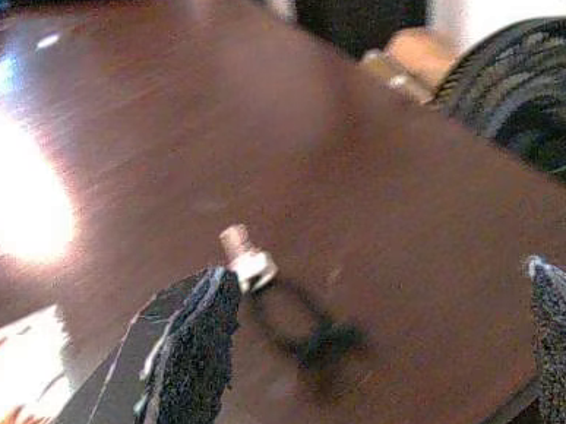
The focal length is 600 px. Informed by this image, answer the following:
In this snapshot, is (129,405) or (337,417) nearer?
(129,405)

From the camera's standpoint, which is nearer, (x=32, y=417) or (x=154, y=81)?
(x=32, y=417)

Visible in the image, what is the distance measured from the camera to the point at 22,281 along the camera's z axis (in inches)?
12.13

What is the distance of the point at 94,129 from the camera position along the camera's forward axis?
41.5 centimetres

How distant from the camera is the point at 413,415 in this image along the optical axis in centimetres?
22.5

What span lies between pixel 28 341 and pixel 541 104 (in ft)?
1.85

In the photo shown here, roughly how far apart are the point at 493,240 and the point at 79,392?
0.24m

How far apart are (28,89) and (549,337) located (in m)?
0.47

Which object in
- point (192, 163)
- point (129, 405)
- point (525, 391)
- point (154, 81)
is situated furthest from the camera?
point (154, 81)

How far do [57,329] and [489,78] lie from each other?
0.52 meters

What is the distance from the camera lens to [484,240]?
28.1 cm

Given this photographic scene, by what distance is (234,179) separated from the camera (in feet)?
1.14

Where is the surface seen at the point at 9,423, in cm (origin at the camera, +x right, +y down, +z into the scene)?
(-10.8, 8.4, 24.0)

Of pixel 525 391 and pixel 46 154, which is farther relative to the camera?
pixel 46 154

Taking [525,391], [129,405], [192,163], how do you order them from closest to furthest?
1. [129,405]
2. [525,391]
3. [192,163]

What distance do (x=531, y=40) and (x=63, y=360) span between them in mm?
564

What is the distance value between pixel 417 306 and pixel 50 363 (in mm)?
162

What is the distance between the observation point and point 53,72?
1.624ft

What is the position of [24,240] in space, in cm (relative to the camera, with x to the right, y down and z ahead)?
(-14.3, 1.6, 33.5)

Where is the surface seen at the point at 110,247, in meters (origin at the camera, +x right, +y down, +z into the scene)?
(-0.091, 0.019, 0.318)

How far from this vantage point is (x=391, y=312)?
260 millimetres

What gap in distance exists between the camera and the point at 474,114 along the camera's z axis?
2.102 ft

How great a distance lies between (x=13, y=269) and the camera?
316mm
